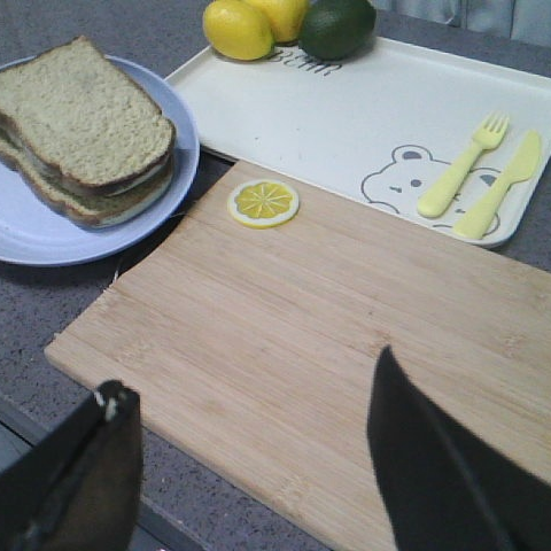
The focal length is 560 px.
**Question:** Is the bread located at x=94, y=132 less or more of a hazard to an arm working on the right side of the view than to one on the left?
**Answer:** Less

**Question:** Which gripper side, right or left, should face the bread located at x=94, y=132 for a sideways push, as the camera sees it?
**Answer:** Left

